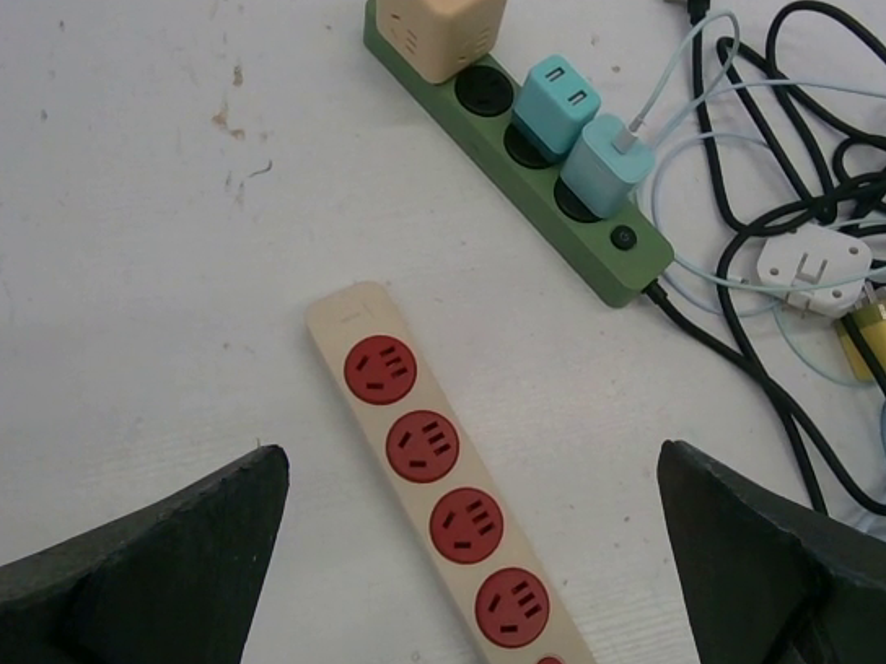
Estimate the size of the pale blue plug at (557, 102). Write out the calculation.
Actual span: about 4.7 cm
Endpoints: (525, 135), (583, 78)
Apparent span = sqrt((583 - 525)^2 + (135 - 78)^2) = 81 px
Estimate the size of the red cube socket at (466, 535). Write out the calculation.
Actual span: about 3.5 cm
Endpoints: (466, 489), (466, 563)
Apparent span = 563 - 489 = 74 px
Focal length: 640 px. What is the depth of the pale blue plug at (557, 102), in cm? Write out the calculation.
Distance from the camera = focal length * actual span / apparent span = 640 * 4.7 / 81 = 37.1 cm
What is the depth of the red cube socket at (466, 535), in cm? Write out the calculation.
Distance from the camera = focal length * actual span / apparent span = 640 * 3.5 / 74 = 30.3 cm
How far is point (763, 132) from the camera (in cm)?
44.1
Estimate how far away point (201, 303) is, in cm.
34.3
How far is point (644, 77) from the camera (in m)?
0.455
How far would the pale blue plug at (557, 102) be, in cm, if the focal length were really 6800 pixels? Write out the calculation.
Distance from the camera = focal length * actual span / apparent span = 6800 * 4.7 / 81 = 394.6 cm
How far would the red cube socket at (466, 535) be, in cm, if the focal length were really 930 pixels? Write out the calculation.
Distance from the camera = focal length * actual span / apparent span = 930 * 3.5 / 74 = 44.0 cm
